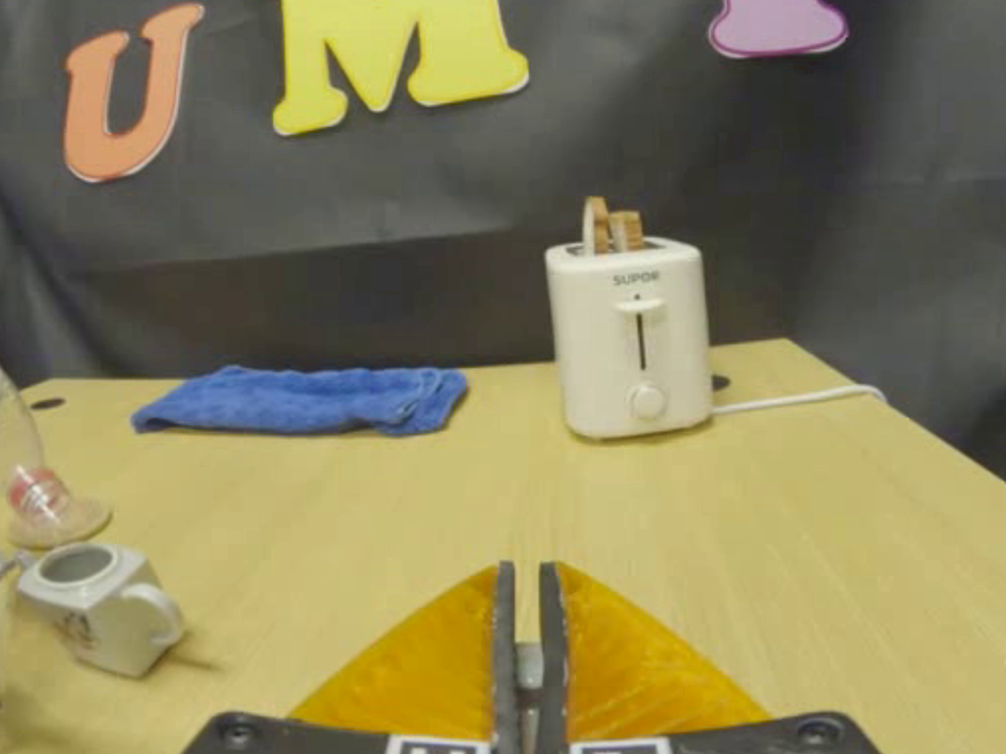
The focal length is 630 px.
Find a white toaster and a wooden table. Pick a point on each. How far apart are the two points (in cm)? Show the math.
White toaster: pixel (628, 335), depth ≈ 49.6 cm
Wooden table: pixel (846, 592), depth ≈ 24.9 cm
Offset in the image plane ≈ 14.8 cm
Depth offset = 49.6 - 24.9 = 24.7 cm
Total distance = √(offset in the image plane² + depth offset²) = √(14.8² + 24.7²) = 28.8 cm
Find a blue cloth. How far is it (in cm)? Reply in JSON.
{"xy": [301, 398], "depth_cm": 64.7}
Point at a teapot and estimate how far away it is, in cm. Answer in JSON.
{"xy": [103, 602], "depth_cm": 19.2}
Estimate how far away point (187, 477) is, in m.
0.474
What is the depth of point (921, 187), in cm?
61.4
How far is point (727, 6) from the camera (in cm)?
61.6
